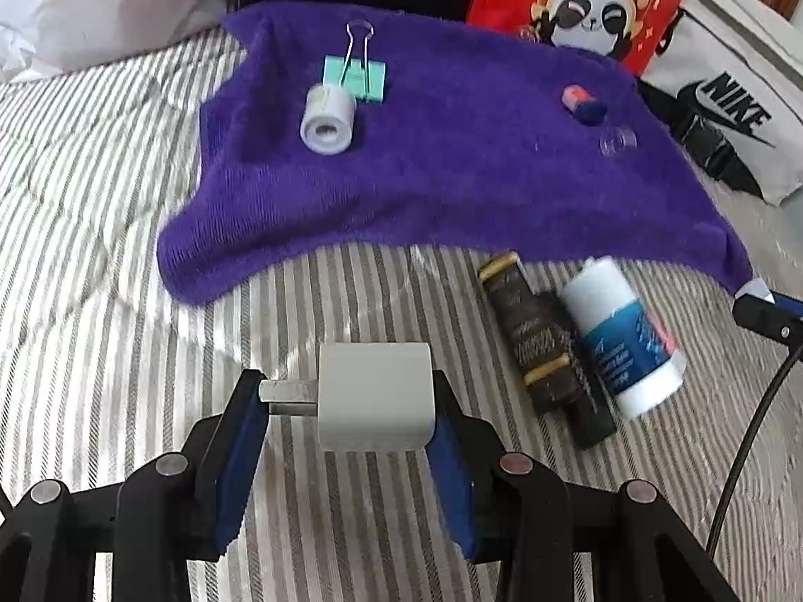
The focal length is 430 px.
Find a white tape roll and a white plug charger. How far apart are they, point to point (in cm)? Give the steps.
White tape roll: pixel (326, 120), depth: about 22.2 cm
White plug charger: pixel (375, 398), depth: about 9.8 cm
Difference in the image plane: about 11.1 cm
Depth difference = 22.2 - 9.8 = 12.4 cm
Distance = sqrt(difference in the image plane^2 + depth difference^2) = sqrt(11.1^2 + 12.4^2) = 16.6 cm
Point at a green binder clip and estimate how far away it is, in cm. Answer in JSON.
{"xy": [356, 74], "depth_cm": 26.8}
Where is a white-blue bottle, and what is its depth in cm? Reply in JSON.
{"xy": [625, 339], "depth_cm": 16.6}
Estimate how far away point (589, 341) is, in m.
0.180
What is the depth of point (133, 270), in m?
0.189
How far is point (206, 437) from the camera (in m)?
0.086
